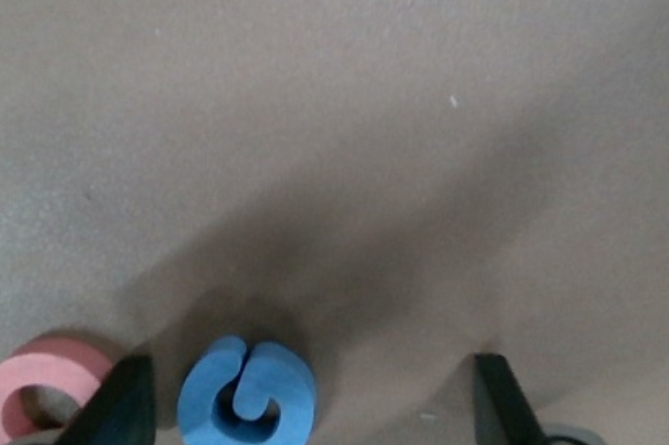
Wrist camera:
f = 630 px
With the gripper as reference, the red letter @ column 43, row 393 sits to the left.
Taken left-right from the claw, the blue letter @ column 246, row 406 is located 1.4 centimeters left.
